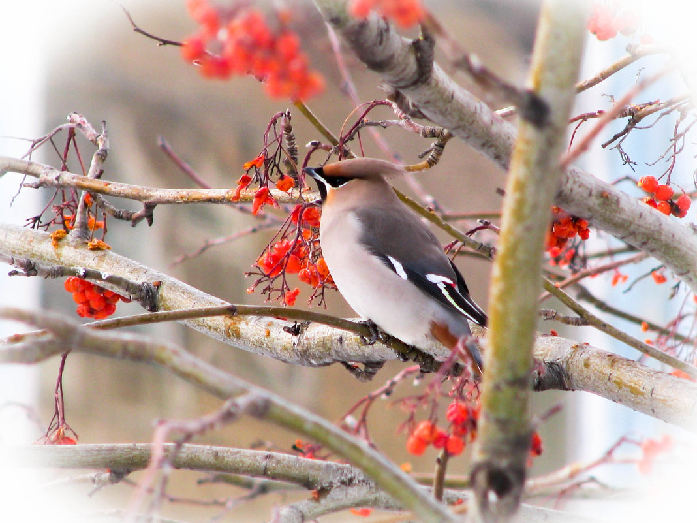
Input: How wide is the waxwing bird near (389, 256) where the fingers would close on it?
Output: 68 mm
